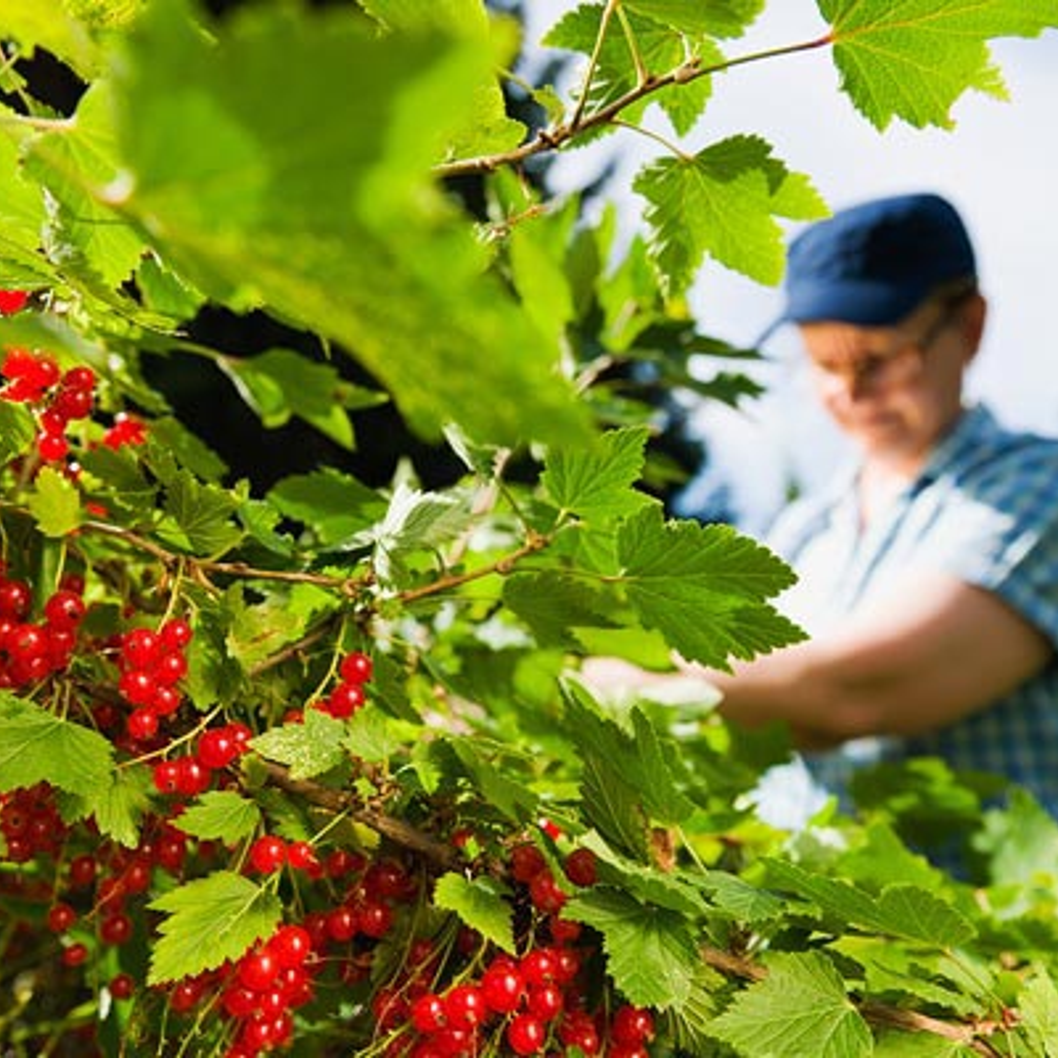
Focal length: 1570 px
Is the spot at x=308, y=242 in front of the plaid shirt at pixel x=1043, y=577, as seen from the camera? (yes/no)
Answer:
Yes
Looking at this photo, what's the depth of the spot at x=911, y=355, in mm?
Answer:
1652 mm
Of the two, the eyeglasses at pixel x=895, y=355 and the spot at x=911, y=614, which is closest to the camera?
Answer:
The spot at x=911, y=614
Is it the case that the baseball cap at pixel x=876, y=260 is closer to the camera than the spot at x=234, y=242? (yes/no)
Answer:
No
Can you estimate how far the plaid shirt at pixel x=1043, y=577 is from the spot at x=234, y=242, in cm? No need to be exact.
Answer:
112 cm
